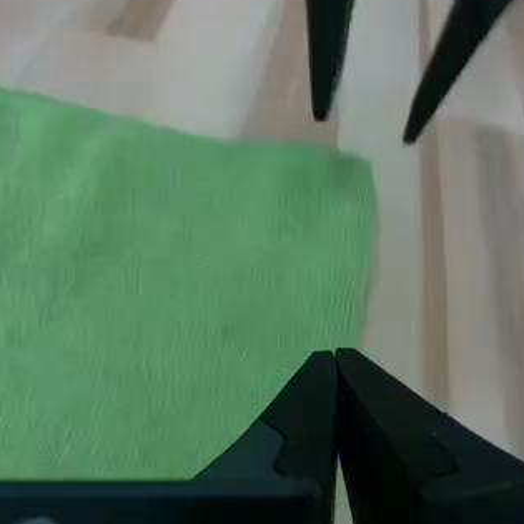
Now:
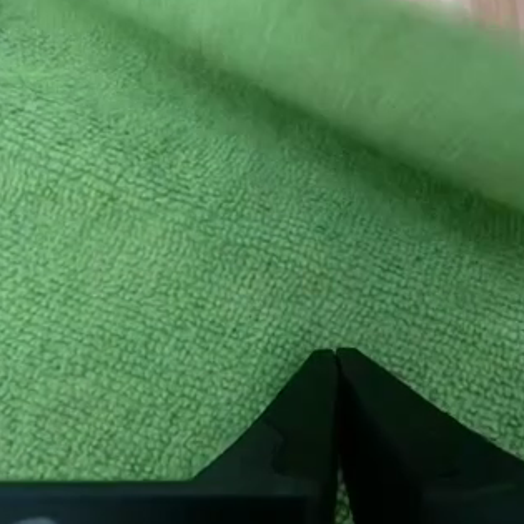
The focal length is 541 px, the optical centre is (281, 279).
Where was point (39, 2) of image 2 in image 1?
out of view
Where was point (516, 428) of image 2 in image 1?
out of view
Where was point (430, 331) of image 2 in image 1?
out of view
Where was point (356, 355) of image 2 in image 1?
on the gripper
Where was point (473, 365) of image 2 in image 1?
out of view
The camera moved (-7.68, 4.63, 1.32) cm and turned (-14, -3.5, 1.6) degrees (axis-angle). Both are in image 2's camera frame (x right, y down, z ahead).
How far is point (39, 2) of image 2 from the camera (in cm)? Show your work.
Match in image 1: out of view, so can't triangulate
Depth by eye ≈ 13.8 cm
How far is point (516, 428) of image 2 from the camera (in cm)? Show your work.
Match in image 1: out of view, so can't triangulate
Depth by eye ≈ 11.2 cm
